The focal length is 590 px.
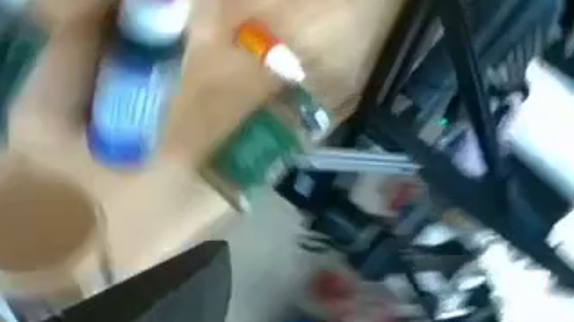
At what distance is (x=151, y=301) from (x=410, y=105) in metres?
0.65

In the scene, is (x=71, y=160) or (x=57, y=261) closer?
(x=57, y=261)

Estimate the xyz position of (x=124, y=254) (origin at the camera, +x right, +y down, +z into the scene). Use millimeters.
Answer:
(-121, 71, 472)

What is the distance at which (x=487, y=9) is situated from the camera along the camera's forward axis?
0.74m

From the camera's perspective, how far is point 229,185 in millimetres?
473

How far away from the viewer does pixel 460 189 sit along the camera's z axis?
0.68 metres

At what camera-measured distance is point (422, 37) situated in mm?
635

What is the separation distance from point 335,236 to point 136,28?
2.228 ft

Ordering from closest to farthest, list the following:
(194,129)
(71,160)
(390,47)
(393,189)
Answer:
(71,160), (194,129), (390,47), (393,189)

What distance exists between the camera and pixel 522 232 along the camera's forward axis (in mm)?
652

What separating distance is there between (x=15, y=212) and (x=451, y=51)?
1.417 feet

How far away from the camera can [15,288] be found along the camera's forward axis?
282 millimetres

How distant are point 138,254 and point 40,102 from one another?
0.757 feet

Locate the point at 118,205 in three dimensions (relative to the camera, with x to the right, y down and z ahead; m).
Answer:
(-0.109, 0.030, 0.413)

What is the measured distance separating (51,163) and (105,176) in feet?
0.17

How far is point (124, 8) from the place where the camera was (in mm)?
266

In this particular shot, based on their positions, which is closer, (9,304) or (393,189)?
(9,304)

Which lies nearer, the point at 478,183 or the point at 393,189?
the point at 478,183

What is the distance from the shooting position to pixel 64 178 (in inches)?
12.27

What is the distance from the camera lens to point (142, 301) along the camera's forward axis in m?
0.08

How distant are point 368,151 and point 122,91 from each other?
470 millimetres

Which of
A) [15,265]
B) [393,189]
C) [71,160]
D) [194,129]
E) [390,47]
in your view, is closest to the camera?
[15,265]

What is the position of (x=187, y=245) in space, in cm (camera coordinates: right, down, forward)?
(-9.0, 7.9, 57.4)
